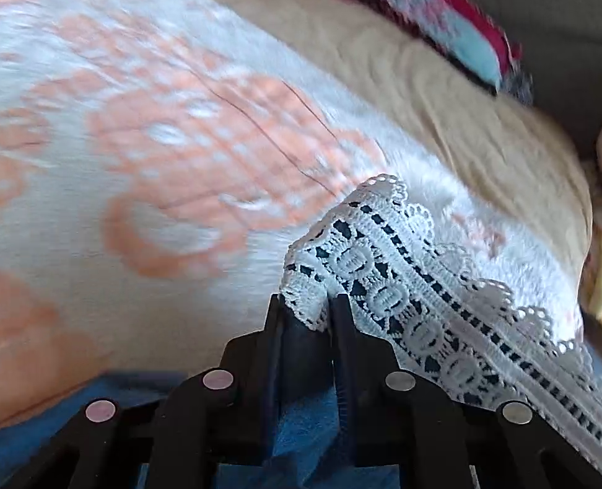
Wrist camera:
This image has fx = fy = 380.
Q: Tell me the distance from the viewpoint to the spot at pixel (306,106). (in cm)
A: 34.1 cm
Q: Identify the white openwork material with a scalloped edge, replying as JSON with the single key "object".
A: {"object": "lace trim"}
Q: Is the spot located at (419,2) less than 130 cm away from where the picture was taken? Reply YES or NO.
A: YES
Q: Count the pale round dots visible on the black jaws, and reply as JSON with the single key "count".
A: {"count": 4}
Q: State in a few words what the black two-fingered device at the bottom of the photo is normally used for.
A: gripping and picking up objects
